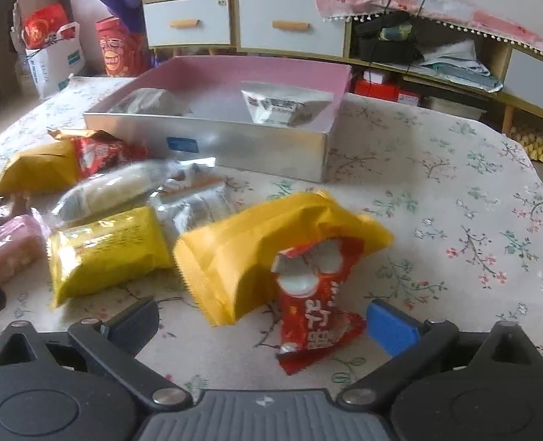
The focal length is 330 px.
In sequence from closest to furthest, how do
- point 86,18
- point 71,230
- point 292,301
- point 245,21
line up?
point 292,301, point 71,230, point 245,21, point 86,18

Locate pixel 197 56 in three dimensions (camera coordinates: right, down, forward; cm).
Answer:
(-10.1, -22.6, 39.9)

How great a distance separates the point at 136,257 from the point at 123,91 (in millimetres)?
246

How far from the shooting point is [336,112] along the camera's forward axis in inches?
9.83

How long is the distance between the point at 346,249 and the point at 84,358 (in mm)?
124

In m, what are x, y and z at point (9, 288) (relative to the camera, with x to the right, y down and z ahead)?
(-0.195, 0.050, 0.180)

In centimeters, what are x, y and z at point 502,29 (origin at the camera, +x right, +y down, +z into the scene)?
(71.4, -58.9, 67.8)

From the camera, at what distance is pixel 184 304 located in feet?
0.576

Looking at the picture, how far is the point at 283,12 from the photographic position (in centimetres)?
87.5

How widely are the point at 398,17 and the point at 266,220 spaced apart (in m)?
0.941

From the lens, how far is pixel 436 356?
69 mm

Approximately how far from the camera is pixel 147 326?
10.9 cm

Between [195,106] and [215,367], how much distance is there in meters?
0.309

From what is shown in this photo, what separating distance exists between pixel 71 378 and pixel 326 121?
251mm

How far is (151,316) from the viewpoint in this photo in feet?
0.369

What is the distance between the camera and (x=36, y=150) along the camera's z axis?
0.243 metres

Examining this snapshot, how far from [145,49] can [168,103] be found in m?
1.195

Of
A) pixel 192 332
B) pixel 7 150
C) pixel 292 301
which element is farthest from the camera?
pixel 7 150

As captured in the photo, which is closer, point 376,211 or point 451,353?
point 451,353

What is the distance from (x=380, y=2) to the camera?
0.768 metres

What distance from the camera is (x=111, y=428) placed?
0.042m

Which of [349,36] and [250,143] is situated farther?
[349,36]

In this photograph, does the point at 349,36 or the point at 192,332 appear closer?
the point at 192,332
